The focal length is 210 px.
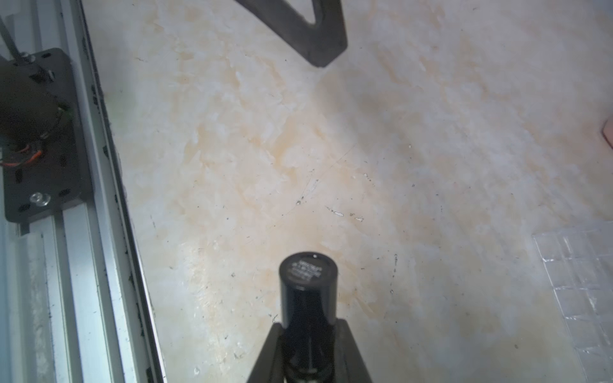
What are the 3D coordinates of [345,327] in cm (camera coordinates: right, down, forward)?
(1.6, 4.5, 8.3)

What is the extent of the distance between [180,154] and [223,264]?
120 millimetres

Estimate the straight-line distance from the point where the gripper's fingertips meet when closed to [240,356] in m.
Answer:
0.120

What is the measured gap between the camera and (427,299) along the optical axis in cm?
19.5

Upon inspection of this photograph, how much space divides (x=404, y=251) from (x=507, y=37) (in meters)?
0.324

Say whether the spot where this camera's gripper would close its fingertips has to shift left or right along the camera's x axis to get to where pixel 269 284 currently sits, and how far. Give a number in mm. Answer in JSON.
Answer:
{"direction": "left", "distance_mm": 31}

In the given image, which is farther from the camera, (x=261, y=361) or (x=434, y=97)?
(x=434, y=97)

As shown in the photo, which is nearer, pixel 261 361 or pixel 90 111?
pixel 261 361

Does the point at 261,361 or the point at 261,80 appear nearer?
the point at 261,361

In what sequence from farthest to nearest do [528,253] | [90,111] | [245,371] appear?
[90,111]
[528,253]
[245,371]

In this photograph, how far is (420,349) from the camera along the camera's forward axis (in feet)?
0.601

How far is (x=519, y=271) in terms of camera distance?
20.4cm

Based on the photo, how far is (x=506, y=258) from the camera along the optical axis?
207mm

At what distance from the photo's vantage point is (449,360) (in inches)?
7.13

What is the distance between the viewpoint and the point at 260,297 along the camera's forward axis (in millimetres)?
192

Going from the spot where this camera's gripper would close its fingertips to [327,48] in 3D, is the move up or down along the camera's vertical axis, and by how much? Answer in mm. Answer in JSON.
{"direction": "up", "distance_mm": 111}

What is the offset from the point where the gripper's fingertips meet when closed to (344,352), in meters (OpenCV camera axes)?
(0.013, -0.005, -0.025)

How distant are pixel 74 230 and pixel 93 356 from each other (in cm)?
10.6

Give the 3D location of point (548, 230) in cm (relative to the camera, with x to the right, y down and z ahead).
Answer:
(24.7, 2.4, 21.6)

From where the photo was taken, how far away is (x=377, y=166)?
0.232 m

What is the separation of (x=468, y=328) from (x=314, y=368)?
0.191m

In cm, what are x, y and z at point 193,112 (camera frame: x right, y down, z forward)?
(-12.5, -9.7, 24.5)

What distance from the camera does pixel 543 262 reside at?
0.207m

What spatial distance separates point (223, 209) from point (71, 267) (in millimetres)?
139

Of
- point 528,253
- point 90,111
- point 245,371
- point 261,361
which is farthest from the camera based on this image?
point 90,111

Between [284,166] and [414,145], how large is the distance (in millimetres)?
147

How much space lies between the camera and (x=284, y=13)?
0.082 m
